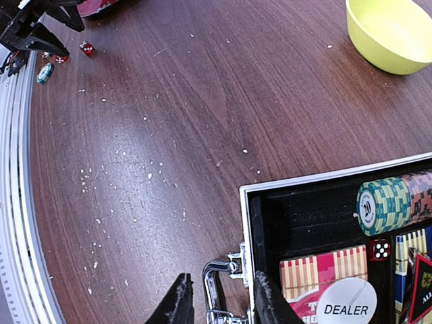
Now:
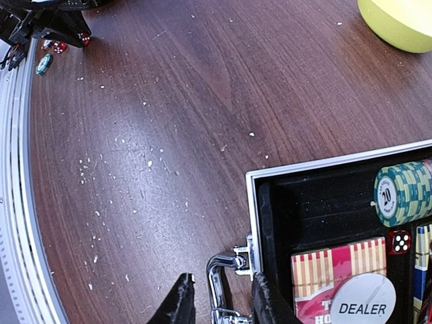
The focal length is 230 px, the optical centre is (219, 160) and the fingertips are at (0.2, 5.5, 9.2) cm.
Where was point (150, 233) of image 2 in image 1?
[149, 240]
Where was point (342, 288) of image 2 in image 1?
[327, 291]
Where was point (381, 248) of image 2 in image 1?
[362, 255]
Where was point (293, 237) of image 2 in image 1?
[281, 244]
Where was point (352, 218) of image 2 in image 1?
[335, 228]
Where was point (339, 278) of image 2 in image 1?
[324, 282]
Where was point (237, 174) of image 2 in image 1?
[231, 187]
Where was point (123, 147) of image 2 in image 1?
[124, 160]
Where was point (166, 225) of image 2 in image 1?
[164, 233]
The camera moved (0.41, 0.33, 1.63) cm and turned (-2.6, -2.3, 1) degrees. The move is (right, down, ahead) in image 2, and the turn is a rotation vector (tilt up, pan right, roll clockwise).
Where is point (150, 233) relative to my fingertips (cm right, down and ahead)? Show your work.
Same point in image 1: (149, 240)
Lens distortion: small
Without the rotation = (149, 240) rotated by (2.6, 2.3, -1) degrees = (161, 229)
Parallax in x = 161 - 150 = 11 px
Pixels from centre = 161 - 219 = -58 px
Depth = (focal length × move right - pixels from centre × move ahead) / parallax = (230 × 0.41 - (-58) × 1.63) / 11 = (94.3 - (-94.54)) / 11 = 188.84 / 11 = 17.2 cm
Right of the camera ≈ -5.5 cm
Down from the camera ≈ 5.8 cm
Offset = (right, down, depth) - fingertips = (-5.5, 5.8, 17.2) - (0.2, 5.5, 9.2) = (-5.7, 0.3, 8.0) cm
Between the fingers? no
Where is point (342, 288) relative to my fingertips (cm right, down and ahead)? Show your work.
Same point in image 1: (327, 291)
Lens distortion: noticeable, but triangulation still works here
Without the rotation = (327, 291) rotated by (2.6, 2.3, -1) degrees = (338, 278)
Parallax in y = 278 - 288 = -10 px
Pixels from centre = 278 - 160 = 118 px
Depth = (focal length × move down - pixels from centre × move ahead) / parallax = (230 × 0.33 - 118 × 1.63) / (-10) = (75.9 - 192.34) / (-10) = -116.44 / (-10) = 11.6 cm
Right of the camera ≈ 7.9 cm
Down from the camera ≈ 8.2 cm
Offset = (right, down, depth) - fingertips = (7.9, 8.2, 11.6) - (0.2, 5.5, 9.2) = (7.7, 2.7, 2.4) cm
Between the fingers? no
